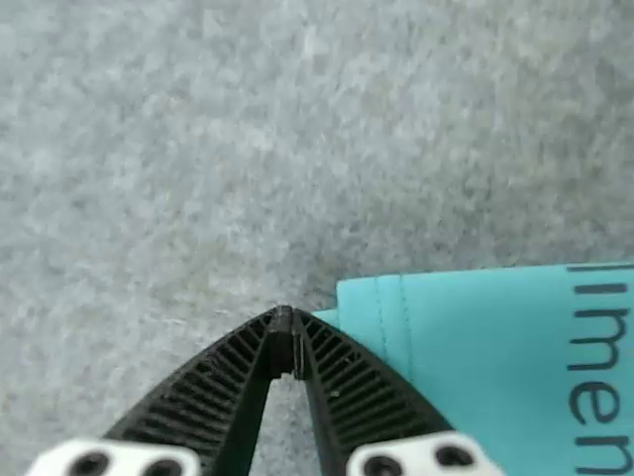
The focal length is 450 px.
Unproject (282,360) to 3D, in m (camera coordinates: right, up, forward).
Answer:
(-0.006, -0.032, 0.113)

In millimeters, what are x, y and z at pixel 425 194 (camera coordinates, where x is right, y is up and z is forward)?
(32, 10, 122)

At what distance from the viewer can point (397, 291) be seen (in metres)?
0.11

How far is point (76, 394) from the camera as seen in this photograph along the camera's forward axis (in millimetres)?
142

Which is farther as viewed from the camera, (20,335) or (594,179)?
(20,335)

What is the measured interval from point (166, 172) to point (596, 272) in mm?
115

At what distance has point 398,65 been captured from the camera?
4.69 inches

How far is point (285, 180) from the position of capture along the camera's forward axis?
12.7cm

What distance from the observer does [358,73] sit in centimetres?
12.1

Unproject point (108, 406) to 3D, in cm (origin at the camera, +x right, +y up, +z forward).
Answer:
(-6.2, -5.4, 14.1)

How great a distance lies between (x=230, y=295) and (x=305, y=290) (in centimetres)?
2.2

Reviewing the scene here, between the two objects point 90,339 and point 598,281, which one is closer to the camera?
point 598,281

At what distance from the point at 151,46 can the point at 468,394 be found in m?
0.13

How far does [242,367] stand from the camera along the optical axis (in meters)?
0.10

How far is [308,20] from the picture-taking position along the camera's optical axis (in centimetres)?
12.1

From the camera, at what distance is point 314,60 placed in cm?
12.2

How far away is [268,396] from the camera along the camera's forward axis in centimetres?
13.3

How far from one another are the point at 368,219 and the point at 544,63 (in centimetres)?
5.9

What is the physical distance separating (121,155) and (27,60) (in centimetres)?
4.1

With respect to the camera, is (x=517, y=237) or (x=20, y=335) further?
(x=20, y=335)
